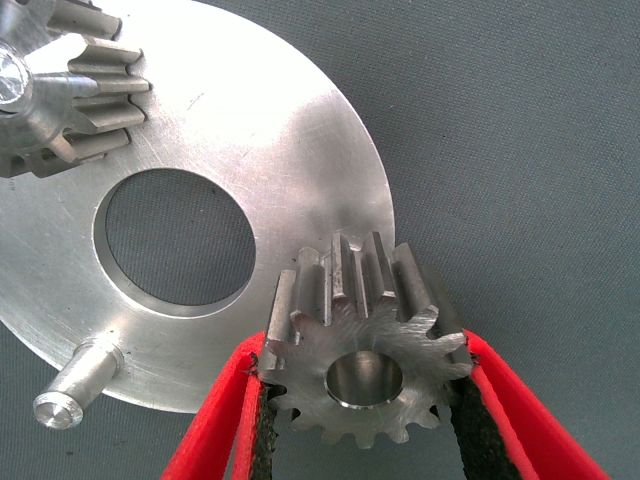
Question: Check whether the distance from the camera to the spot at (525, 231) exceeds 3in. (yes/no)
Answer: Yes

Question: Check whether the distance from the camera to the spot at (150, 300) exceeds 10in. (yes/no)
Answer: No

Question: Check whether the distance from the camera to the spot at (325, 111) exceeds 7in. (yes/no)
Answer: No

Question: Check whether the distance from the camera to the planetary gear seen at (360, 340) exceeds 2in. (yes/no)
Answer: Yes

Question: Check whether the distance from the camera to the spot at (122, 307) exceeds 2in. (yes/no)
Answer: Yes

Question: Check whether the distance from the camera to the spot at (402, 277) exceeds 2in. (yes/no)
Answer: Yes

